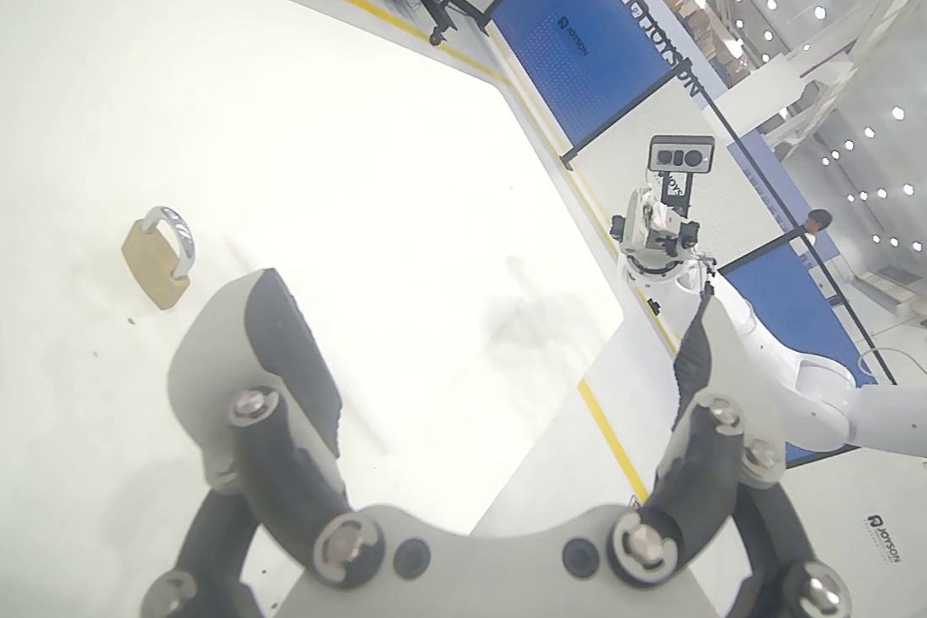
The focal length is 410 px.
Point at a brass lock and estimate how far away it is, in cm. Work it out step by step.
Location: (161, 269)
Edges: (137, 221), (187, 286)
Size in the image = √((187 − 137)² + (286 − 221)²) = 82 px
Actual size ≈ 4.3 cm
Depth = focal length × actual size / size in the image = 410 × 4.3 / 82 = 21.5 cm
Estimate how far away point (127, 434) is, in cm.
19.6
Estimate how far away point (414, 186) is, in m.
0.49
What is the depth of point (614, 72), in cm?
317.1
